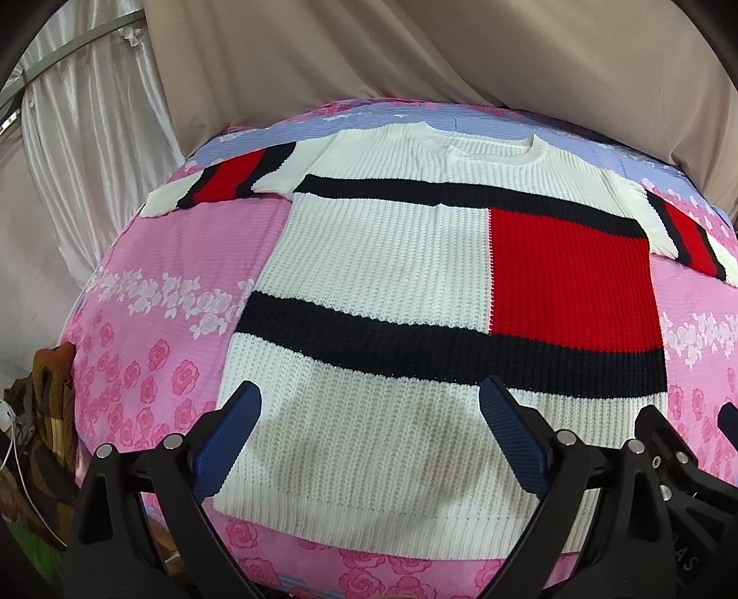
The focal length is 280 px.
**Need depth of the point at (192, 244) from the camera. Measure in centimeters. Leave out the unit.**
33.1

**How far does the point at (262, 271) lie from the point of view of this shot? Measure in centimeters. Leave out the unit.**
26.8

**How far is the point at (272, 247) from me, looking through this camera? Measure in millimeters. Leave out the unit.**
299

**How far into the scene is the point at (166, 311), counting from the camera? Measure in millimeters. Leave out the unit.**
275

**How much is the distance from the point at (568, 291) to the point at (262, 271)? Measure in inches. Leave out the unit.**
11.5

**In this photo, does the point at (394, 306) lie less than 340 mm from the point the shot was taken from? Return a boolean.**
True

